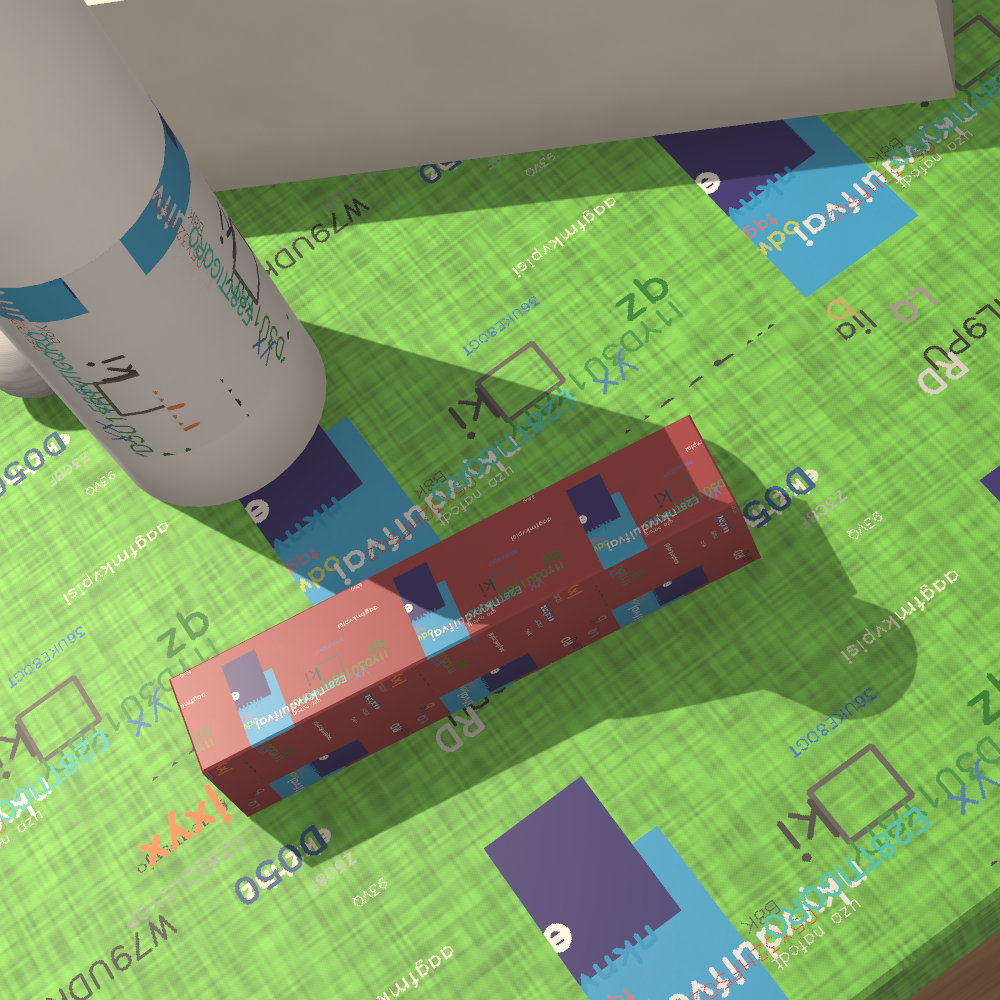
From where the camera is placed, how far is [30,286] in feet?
2.605

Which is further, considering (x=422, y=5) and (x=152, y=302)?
(x=422, y=5)

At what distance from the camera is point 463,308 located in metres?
0.934

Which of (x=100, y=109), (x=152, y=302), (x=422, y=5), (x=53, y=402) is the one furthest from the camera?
(x=53, y=402)

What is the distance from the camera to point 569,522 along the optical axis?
0.826 m

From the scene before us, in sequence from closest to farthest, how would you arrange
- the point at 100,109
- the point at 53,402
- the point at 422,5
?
1. the point at 100,109
2. the point at 422,5
3. the point at 53,402

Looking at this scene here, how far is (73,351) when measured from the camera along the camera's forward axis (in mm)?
829

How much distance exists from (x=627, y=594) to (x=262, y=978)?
17.9cm

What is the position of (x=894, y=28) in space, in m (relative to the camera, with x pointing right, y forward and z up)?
(0.142, 0.881, 0.169)

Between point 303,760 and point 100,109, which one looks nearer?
point 100,109

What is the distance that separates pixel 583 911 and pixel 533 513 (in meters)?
0.134

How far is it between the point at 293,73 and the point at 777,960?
378 mm

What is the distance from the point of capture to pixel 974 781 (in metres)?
0.789

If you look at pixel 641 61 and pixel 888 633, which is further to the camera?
pixel 641 61

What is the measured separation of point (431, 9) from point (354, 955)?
337 millimetres

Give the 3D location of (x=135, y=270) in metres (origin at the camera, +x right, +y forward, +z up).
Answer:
(-0.120, 0.805, 0.075)

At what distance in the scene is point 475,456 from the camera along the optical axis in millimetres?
901

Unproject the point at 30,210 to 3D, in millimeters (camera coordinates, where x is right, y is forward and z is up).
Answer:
(-146, 763, 90)

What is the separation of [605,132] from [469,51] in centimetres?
6.9

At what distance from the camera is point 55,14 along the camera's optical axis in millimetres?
735

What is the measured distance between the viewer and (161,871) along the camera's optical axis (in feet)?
2.815

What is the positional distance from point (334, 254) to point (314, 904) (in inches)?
10.51

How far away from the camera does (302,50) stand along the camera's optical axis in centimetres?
91.2
